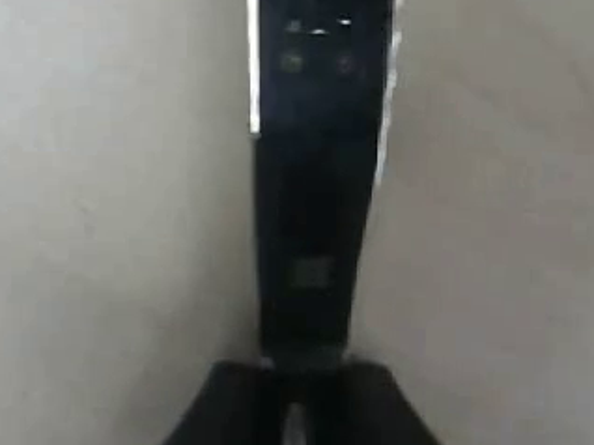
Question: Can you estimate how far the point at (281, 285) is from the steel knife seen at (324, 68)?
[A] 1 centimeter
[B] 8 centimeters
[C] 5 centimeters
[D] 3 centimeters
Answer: [D] 3 centimeters

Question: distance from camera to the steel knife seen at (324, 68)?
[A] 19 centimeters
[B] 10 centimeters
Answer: [B] 10 centimeters

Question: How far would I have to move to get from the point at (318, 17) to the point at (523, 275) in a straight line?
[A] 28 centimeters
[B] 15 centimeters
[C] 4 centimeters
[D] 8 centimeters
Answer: [C] 4 centimeters

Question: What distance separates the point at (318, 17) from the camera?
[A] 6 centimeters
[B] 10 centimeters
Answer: [B] 10 centimeters

